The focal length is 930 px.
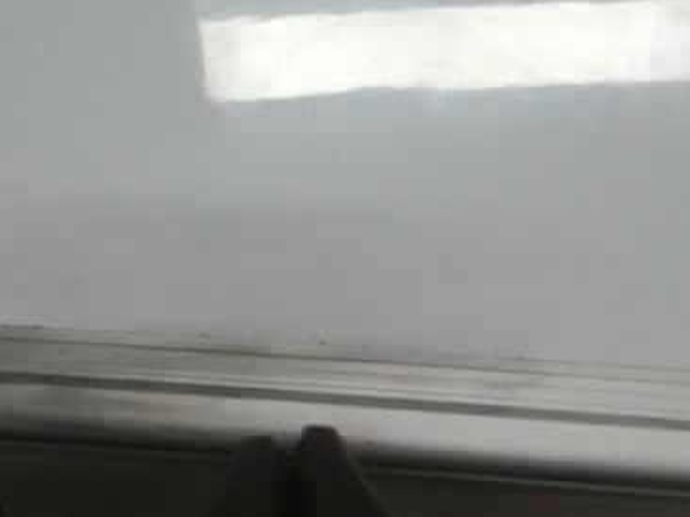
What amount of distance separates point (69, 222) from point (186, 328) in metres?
0.033

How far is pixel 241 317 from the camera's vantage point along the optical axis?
0.590ft

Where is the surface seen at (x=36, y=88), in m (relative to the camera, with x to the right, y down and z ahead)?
(-0.064, -0.036, 0.191)

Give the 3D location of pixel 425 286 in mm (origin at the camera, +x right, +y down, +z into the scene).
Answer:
(16, 6, 182)

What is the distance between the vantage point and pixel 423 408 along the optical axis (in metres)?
0.172

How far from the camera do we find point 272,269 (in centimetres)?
18.3

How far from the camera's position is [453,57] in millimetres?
193

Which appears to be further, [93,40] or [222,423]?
[93,40]

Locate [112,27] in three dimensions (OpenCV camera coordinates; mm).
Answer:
(-49, -49, 194)

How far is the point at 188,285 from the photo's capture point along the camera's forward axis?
0.182 metres

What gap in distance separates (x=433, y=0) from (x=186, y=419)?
3.92 inches

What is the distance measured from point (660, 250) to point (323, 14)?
83mm

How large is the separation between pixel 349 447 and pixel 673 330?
0.213 ft

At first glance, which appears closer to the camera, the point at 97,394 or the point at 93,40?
the point at 97,394

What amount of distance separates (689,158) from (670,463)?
5.9 centimetres

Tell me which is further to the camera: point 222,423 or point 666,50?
point 666,50

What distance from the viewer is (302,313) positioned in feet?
0.592

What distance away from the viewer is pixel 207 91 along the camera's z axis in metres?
0.191

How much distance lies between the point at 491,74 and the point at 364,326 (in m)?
0.058

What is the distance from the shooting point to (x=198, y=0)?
0.195 meters

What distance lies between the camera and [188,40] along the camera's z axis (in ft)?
0.635
